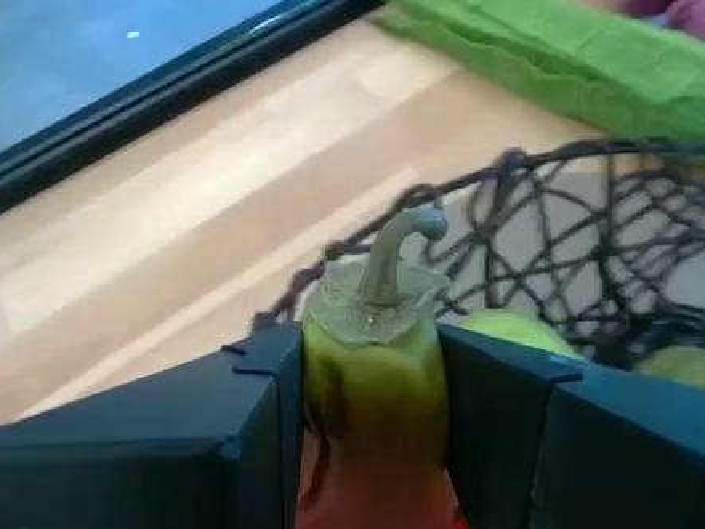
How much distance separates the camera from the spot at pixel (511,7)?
347 mm
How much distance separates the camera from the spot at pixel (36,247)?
320 mm
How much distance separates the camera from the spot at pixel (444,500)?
102 mm
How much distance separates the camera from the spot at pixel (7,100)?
1626 mm
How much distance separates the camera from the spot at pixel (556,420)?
67 mm
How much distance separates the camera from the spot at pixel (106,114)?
356 mm
